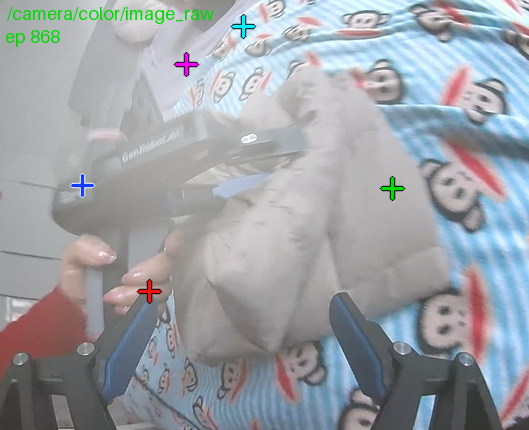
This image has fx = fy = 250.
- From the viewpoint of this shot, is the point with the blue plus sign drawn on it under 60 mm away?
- no
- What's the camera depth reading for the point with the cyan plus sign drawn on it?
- 461 mm, roughly.
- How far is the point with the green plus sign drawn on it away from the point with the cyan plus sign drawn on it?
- Best guess: 512 mm.
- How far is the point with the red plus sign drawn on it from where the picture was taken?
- I'd say 147 mm.
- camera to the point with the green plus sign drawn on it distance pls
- Looks like 185 mm.
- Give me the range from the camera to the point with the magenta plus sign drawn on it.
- 679 mm.
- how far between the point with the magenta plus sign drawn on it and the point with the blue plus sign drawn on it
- Just about 738 mm.
